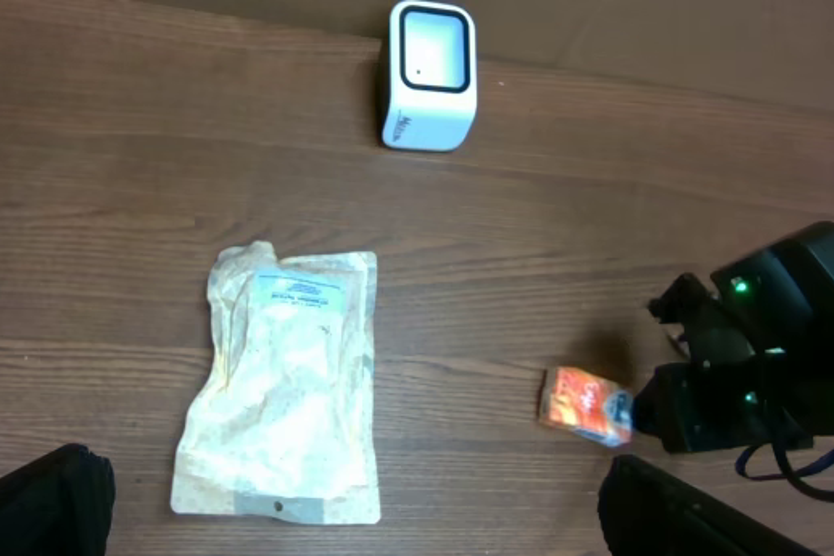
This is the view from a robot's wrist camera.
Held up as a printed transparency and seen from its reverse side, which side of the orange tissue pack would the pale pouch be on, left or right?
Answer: right
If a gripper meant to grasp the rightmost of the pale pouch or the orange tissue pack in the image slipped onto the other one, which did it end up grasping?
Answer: the pale pouch
